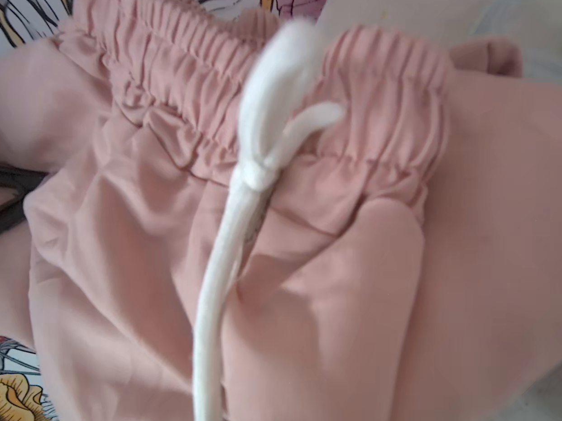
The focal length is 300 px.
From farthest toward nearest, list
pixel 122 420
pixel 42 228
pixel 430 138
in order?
pixel 42 228
pixel 122 420
pixel 430 138

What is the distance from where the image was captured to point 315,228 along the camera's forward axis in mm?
77

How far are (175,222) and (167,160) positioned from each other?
0.023 metres

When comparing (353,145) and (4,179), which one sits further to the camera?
(4,179)

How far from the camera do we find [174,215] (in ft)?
0.373

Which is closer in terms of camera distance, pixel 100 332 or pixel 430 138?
pixel 430 138

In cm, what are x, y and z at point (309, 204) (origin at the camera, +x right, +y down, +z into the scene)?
(0.7, -0.1, 7.7)

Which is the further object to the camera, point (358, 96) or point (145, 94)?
point (145, 94)

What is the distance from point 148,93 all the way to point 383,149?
0.100 m

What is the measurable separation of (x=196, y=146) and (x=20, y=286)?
152mm

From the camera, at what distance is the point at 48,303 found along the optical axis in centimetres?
13.3

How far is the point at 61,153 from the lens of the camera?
17.8 cm

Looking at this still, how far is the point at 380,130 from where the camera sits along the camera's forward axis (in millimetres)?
73

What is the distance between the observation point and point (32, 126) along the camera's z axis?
0.175 m

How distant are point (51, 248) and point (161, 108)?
84 mm

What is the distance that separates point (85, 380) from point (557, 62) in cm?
22.7

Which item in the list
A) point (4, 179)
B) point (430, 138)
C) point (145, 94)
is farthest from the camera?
point (4, 179)

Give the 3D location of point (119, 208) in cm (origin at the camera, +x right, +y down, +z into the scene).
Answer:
(-6.1, 0.0, 11.6)

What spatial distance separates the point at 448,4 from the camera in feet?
0.600

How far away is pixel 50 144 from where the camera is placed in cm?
17.7

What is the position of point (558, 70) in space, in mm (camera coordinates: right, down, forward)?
(112, -52, 130)

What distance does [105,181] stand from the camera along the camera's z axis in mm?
120

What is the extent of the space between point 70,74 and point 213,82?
0.097 meters
